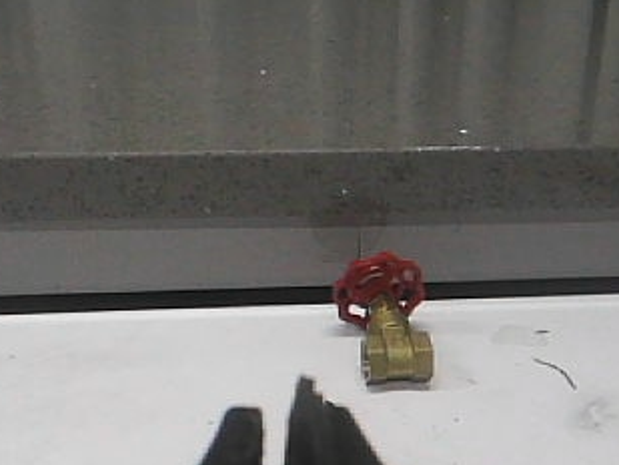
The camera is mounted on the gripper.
Input: I wonder if pixel <29, 283> is further away from the camera than pixel <517, 423>. Answer yes or no.
Output: yes
Input: Tell me if pixel <181, 213> is beyond 20 centimeters from the camera. Answer yes or no.
Output: yes
Input: How far does the camera sit from pixel <563, 421>? Roughly is fine. Answer in a sentence.
Output: The camera is 47 centimeters from pixel <563, 421>.
Input: Tell me how far into the scene pixel <315, 327> sits, measured from the camera. Roughly is fine. Tell me briefly.
Output: Roughly 55 centimeters.
Input: how much further back is pixel <297, 173> compared to pixel <475, 415>
Roughly is fine. Tell me briefly.
Output: 8 centimeters, approximately.
